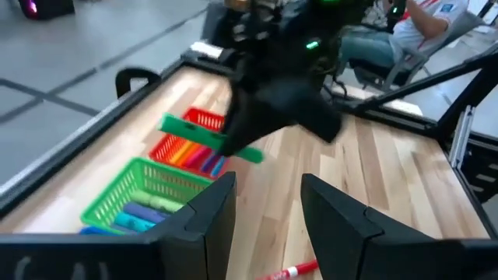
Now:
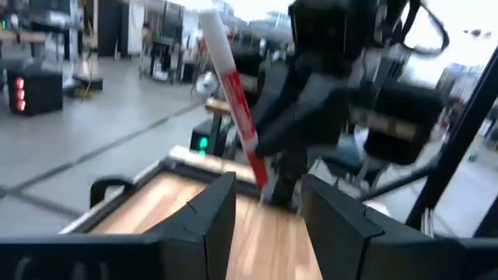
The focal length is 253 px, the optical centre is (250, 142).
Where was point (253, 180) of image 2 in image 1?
hidden
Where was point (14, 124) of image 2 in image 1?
[29, 29]
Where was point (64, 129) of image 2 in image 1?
[80, 34]
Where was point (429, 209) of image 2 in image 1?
[471, 107]
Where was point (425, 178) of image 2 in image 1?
[478, 69]
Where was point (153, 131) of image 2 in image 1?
[172, 33]
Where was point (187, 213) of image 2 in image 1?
on the gripper
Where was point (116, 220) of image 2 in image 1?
[144, 109]
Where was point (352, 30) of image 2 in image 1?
moved
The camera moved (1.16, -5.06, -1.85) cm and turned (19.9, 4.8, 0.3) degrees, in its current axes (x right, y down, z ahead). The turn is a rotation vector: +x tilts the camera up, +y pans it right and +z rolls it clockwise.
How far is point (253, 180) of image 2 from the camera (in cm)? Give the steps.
Match in image 1: hidden, so can't triangulate
Depth ≈ 79.6 cm
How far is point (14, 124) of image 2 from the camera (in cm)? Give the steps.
Match in image 1: (29, 29)
Lens distortion: small
Without the rotation = (29, 29) rotated by (-19.9, -4.8, -0.3) degrees = (11, 120)
Shift in y = 120 - 124 = -4 px, too small to triangulate
Depth ≈ 258.2 cm
